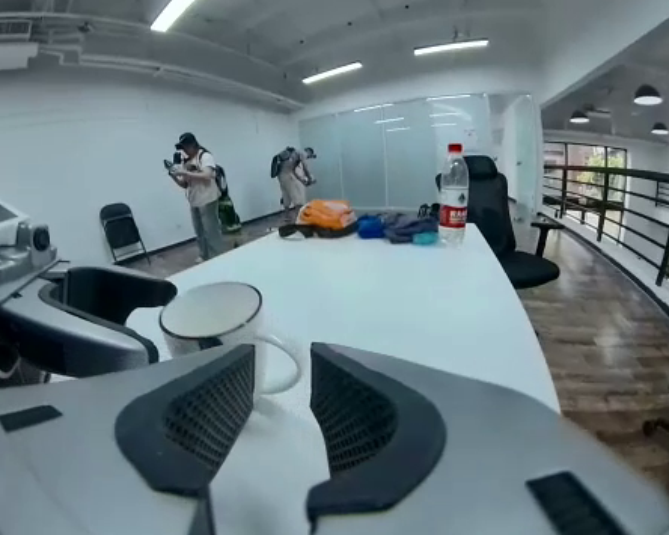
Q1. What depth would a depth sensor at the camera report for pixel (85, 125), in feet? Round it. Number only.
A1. 5

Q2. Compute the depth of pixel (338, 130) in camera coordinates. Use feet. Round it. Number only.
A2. 17

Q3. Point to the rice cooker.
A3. not in the image

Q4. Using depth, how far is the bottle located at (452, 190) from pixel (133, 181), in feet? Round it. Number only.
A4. 13

